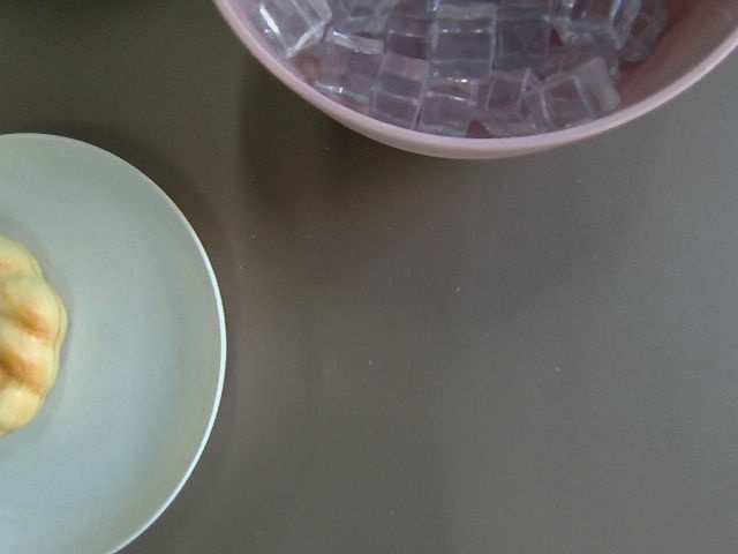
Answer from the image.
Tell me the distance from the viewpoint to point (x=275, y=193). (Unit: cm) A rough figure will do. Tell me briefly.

Point (x=275, y=193) is at a depth of 26 cm.

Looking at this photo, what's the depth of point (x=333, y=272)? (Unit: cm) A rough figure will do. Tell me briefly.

The range from the camera to point (x=333, y=272) is 26 cm.

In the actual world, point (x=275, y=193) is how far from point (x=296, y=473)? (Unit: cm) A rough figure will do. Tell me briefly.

The 3D distance between point (x=275, y=193) and point (x=296, y=473) comes to 14 cm.

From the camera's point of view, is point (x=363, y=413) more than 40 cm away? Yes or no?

No.

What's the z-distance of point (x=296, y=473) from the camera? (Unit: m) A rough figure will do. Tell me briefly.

Along the camera's viewing axis, point (x=296, y=473) is 0.26 m out.

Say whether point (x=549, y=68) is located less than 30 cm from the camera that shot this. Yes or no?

Yes.

